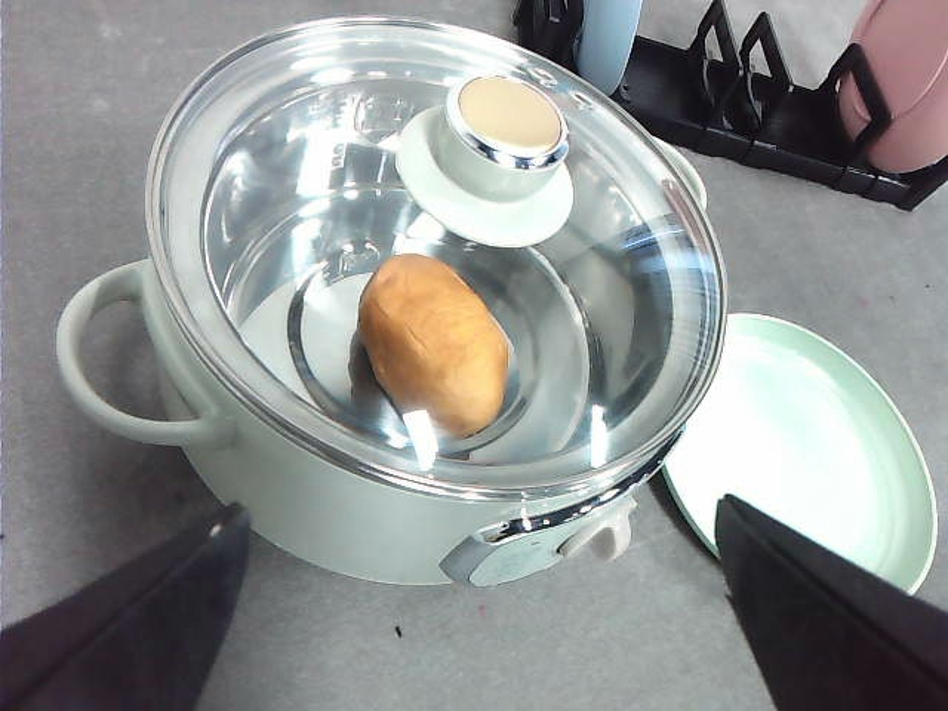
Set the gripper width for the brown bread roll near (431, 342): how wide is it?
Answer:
61 millimeters
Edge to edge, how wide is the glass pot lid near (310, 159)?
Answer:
237 millimeters
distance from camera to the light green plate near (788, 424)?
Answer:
473 millimeters
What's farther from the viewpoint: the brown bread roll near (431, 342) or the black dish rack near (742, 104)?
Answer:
the black dish rack
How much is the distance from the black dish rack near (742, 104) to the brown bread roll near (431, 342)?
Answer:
457 millimeters
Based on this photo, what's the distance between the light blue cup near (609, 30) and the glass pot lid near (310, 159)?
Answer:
261 millimeters
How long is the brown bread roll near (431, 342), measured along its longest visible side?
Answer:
87 millimeters
